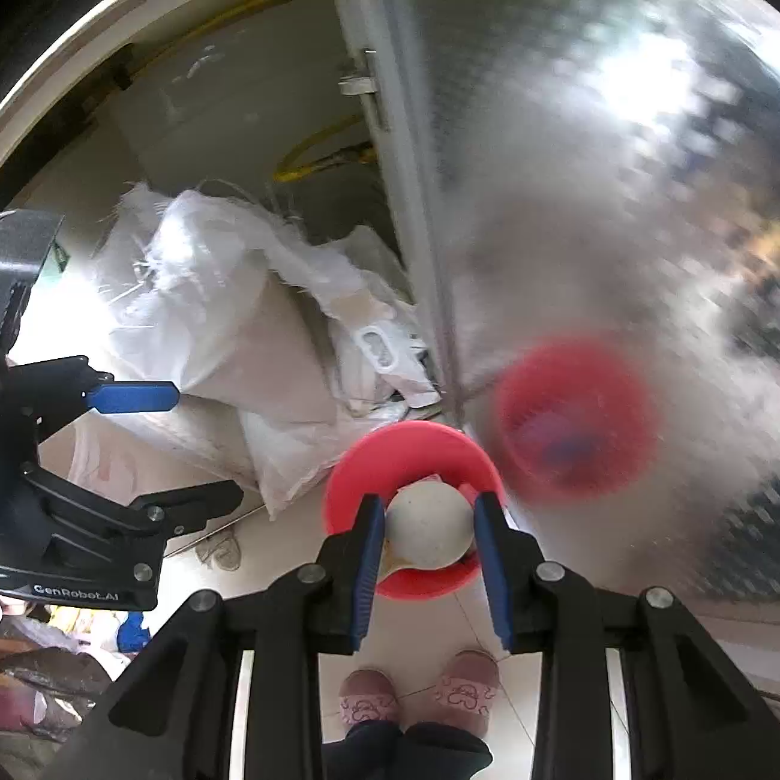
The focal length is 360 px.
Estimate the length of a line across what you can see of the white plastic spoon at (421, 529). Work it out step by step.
True size ≈ 3.0 cm
Edge pixels: (412, 483), (430, 570)
Size in pixels = sqrt((430 - 412)^2 + (570 - 483)^2) = 89 px
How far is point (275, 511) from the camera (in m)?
0.55
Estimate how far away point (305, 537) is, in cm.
63.7
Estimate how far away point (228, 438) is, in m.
0.50
